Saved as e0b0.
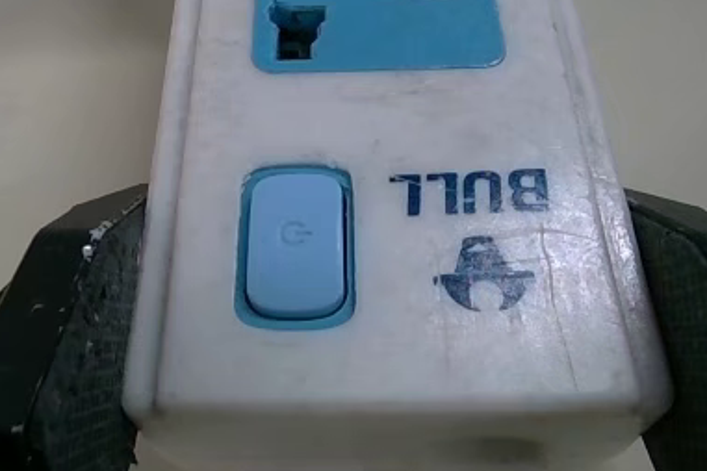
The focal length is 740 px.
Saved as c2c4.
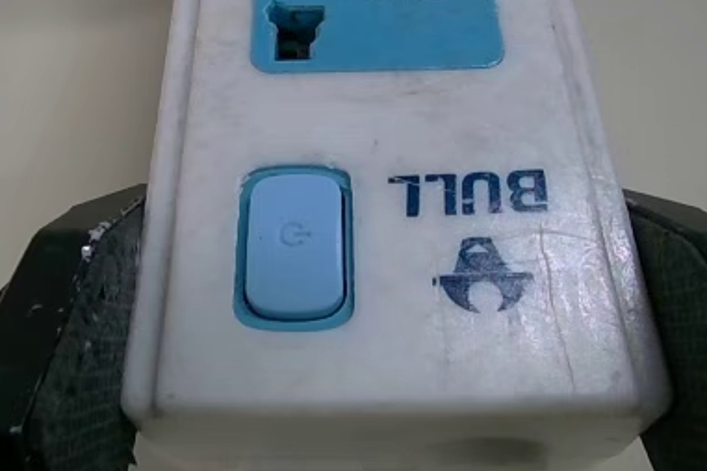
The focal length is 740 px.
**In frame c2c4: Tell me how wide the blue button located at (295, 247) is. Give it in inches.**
0.4 inches.

